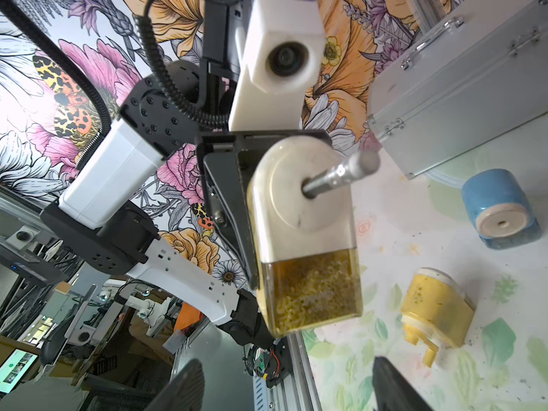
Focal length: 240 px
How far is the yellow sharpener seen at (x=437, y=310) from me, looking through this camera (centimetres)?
28.1 centimetres from the camera.
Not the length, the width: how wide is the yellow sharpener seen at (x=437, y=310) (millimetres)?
Just about 80 millimetres.
